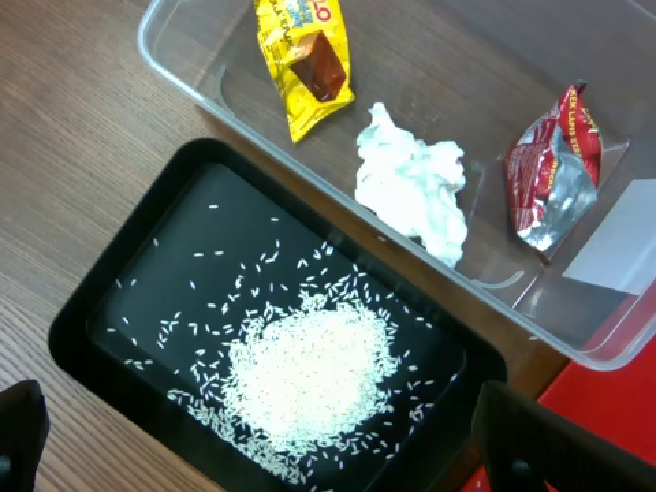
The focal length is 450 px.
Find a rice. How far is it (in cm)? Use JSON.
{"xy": [313, 362], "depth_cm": 33.3}
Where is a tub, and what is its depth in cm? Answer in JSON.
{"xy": [223, 75], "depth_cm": 32.8}
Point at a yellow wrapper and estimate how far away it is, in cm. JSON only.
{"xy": [304, 62], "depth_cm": 28.4}
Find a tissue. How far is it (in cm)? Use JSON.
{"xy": [414, 185], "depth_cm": 29.3}
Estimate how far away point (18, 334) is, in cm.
33.8
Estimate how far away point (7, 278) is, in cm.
33.7
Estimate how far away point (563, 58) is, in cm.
32.4
